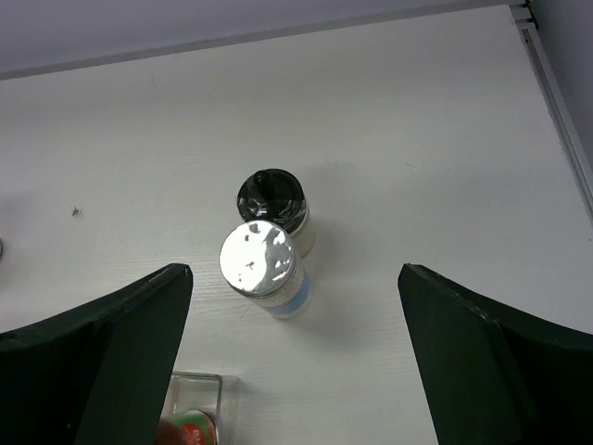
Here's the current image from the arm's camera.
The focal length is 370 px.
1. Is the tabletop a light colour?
Yes, the tabletop is a pale, whitish colour.
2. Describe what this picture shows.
Two small cylindrical containers, one with a shiny silver top and one with a black top, stand close together on a pale table between two black gripper fingers, with part of a clear container at the bottom edge.
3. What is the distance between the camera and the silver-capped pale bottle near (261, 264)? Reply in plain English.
Looks like 26.6 centimetres.
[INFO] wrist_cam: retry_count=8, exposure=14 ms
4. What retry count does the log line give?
The log line gives a retry count of 8.
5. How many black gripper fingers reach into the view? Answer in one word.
Two
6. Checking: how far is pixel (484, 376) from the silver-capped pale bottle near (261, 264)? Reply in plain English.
I get 19.6 centimetres.
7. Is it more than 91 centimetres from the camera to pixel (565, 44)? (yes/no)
No.
